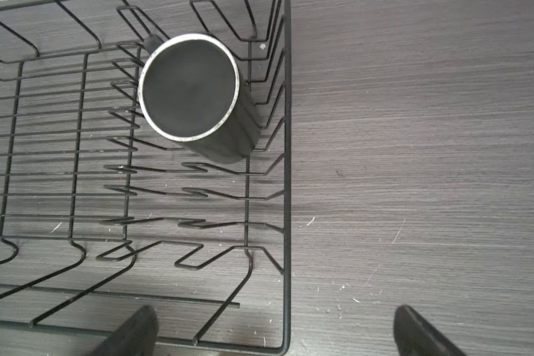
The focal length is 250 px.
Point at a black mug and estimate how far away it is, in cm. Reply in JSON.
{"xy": [193, 93], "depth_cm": 19.4}
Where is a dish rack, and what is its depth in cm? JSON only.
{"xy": [56, 168], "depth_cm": 34.5}
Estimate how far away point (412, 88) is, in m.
0.290
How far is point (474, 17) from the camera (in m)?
0.288
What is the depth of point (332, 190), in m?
0.289
